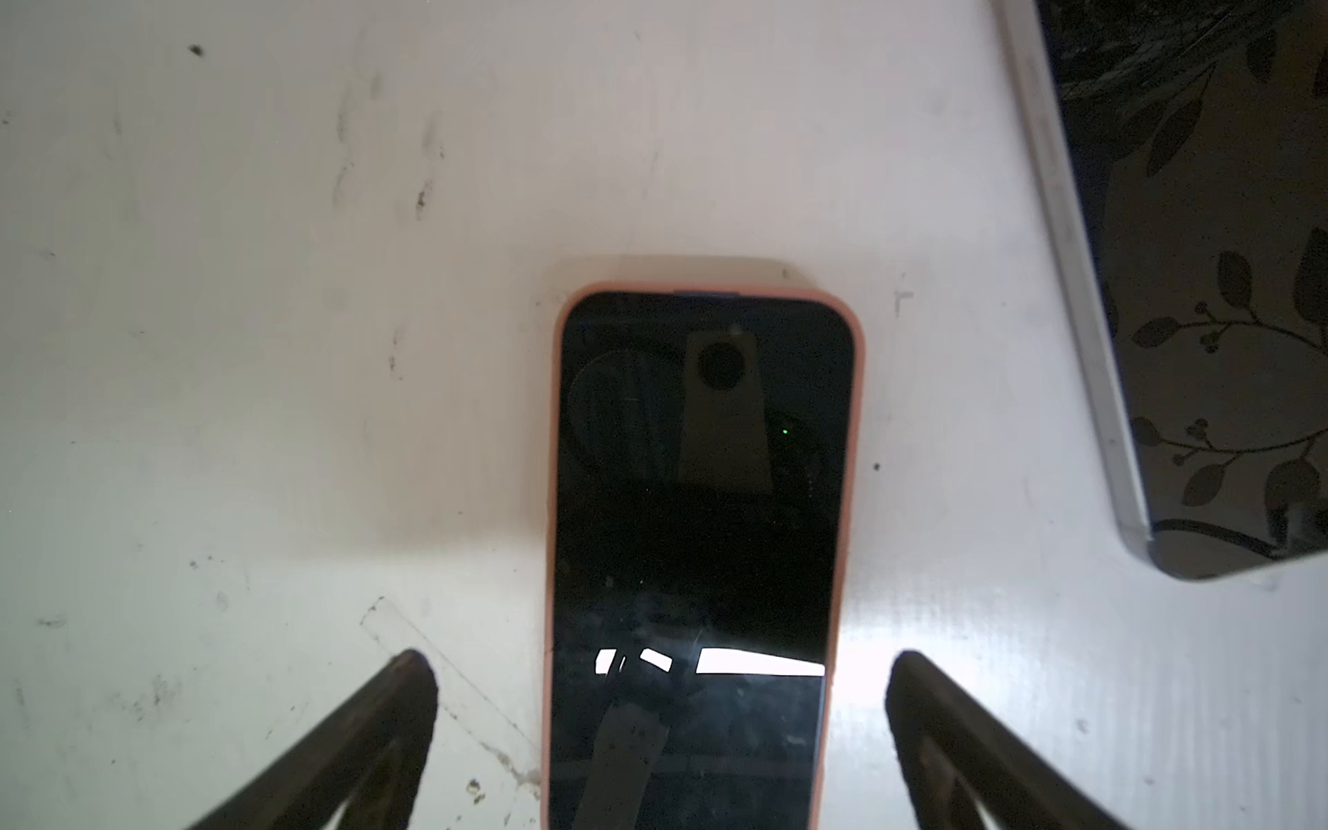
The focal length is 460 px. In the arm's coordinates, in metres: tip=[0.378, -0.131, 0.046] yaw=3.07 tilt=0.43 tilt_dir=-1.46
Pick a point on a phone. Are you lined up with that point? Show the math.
Phone: pixel (703, 384)
Spot straight below the gripper: (666, 623)
Offset right in the image ≈ 0.010 m
Offset up in the image ≈ 0.058 m
Image right, in the arm's axes = (cos(yaw), sin(yaw)) = (cos(3.07), sin(3.07)) = (-0.997, 0.072)
Image up, in the arm's axes = (-sin(yaw), cos(yaw)) = (-0.072, -0.997)
Move = offset right × image right + offset up × image up = 0.010 × (-0.997, 0.072) + 0.058 × (-0.072, -0.997) = (-0.014, -0.057) m
Goal = tip + move = (0.378, -0.131) + (-0.014, -0.057) = (0.364, -0.188) m
Length of the move = √((-0.014)² + (-0.057)²) = 0.059 m
Lined up (within 0.02 m)? 0.059 ≥ 0.02, so no
